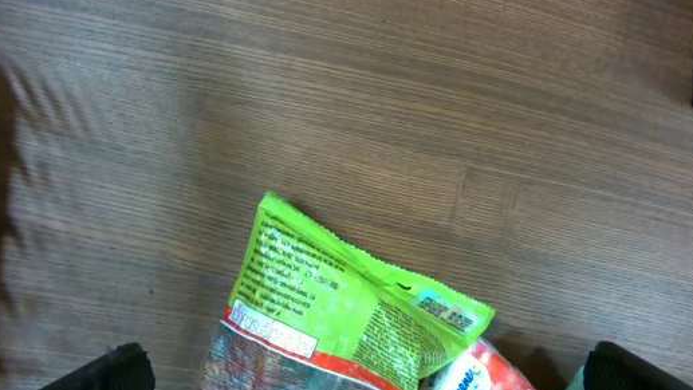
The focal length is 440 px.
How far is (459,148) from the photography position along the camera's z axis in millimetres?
275

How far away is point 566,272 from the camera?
27.7 cm

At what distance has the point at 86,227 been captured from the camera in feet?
0.821

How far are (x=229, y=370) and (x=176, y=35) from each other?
7.57 inches

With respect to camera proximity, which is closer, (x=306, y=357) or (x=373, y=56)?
(x=306, y=357)

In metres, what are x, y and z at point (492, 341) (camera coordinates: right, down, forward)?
(0.094, 0.093, 0.269)

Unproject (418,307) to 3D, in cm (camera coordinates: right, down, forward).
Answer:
(4.0, 6.1, 23.3)

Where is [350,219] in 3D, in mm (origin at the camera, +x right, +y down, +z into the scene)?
(3, 15, 265)

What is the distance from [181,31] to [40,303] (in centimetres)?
17.2

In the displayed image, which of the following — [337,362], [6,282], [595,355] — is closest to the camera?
[595,355]

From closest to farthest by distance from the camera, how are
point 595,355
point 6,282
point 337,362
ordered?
1. point 595,355
2. point 337,362
3. point 6,282

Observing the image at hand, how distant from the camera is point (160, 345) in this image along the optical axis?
0.819ft

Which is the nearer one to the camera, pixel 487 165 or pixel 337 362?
pixel 337 362

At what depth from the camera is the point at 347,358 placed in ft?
0.721

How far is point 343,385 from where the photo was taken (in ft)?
0.732

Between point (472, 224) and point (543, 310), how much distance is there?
2.93 inches

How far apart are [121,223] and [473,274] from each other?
0.212 m

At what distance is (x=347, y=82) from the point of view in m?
0.271

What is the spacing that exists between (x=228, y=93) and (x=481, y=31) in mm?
165

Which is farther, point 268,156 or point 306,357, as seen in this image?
point 268,156

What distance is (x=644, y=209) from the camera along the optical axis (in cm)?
28.5

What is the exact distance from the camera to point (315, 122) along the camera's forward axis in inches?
10.51

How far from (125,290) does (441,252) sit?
7.34 inches
